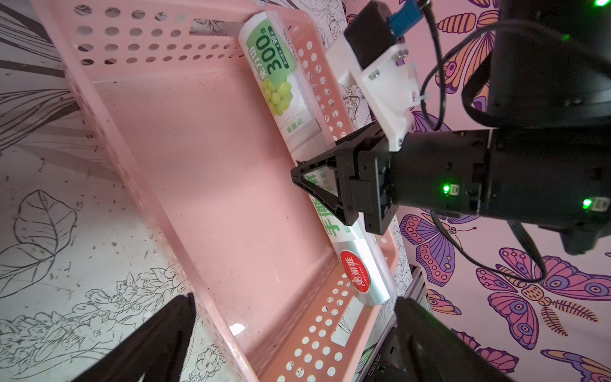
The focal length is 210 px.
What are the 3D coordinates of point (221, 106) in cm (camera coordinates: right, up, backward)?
(-8.4, 8.8, -24.7)

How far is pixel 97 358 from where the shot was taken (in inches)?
5.92

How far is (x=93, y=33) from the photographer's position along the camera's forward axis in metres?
0.14

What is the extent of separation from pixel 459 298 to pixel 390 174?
1.848ft

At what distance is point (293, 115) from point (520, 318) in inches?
24.95

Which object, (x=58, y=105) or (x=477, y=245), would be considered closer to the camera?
(x=58, y=105)

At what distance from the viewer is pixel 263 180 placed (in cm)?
27.0

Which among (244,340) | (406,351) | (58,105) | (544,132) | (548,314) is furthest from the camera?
(548,314)

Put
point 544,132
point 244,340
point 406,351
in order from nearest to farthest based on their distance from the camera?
1. point 406,351
2. point 544,132
3. point 244,340

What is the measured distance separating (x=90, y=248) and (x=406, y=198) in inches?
9.24

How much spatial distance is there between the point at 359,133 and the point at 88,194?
221 millimetres

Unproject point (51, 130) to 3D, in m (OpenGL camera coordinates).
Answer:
(-0.174, 0.038, -0.153)

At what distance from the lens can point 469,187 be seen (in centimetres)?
13.2

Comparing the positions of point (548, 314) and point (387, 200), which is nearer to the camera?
point (387, 200)

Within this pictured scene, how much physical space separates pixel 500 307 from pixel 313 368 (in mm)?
516

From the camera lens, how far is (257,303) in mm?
239

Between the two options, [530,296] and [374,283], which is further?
[530,296]

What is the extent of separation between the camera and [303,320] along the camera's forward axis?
0.870 ft

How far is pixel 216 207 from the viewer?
0.22 m

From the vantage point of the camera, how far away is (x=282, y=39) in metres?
0.20

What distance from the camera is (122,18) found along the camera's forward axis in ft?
0.46

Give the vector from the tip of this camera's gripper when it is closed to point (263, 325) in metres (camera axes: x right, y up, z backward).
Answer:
(-0.035, -0.095, -0.146)

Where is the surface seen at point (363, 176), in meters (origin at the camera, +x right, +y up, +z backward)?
(0.049, 0.007, -0.153)

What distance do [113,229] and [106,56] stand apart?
122 mm

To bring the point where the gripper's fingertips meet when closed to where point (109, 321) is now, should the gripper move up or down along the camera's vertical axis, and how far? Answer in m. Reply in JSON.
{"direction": "down", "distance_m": 0.042}

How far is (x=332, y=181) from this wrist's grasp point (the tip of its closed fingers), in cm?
11.9

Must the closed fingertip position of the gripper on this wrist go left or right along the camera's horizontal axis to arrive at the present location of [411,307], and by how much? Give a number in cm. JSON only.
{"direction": "right", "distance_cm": 4.4}
